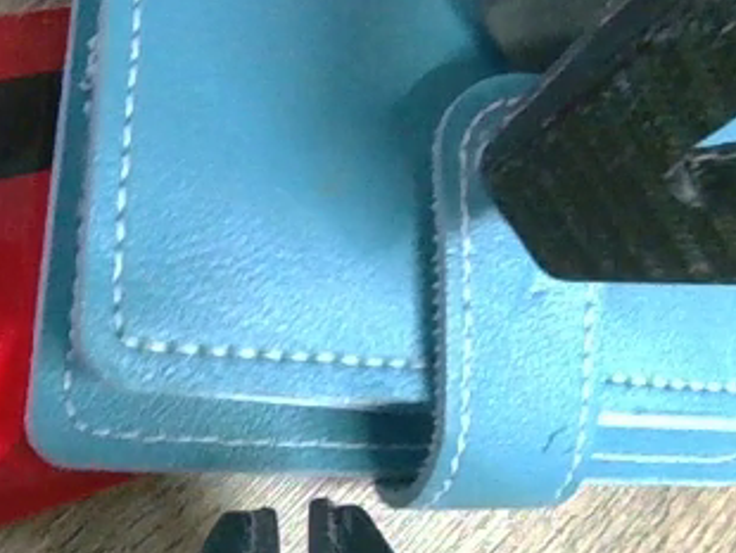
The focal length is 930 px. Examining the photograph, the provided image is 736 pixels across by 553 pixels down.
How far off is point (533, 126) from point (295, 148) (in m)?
0.026

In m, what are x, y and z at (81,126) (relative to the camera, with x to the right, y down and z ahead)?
(-0.030, -0.016, 0.094)

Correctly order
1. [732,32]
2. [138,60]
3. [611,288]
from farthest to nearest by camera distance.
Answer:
[611,288] > [138,60] > [732,32]

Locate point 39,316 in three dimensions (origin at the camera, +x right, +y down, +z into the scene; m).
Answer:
(-0.033, 0.004, 0.090)

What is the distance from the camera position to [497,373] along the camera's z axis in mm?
98

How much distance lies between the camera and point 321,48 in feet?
0.314

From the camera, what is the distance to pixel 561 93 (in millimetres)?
75

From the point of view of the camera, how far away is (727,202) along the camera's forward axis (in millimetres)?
76

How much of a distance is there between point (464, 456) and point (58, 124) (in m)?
0.057

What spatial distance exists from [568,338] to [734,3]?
0.046m

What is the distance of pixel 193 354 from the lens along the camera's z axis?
0.277 ft

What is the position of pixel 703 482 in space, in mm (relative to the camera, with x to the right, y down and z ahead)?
(42, 26, 123)

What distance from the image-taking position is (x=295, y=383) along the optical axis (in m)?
0.089

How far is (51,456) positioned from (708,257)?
0.209 ft

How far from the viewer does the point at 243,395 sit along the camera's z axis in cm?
8.7

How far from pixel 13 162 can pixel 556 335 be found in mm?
62

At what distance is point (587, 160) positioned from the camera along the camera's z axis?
0.077m

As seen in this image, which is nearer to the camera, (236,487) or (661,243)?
(661,243)

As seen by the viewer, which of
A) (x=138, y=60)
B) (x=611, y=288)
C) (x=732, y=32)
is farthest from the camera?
(x=611, y=288)

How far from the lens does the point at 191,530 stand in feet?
0.352

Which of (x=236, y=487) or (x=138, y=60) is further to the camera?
(x=236, y=487)

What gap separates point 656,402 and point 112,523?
63 millimetres

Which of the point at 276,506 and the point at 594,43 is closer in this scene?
the point at 594,43
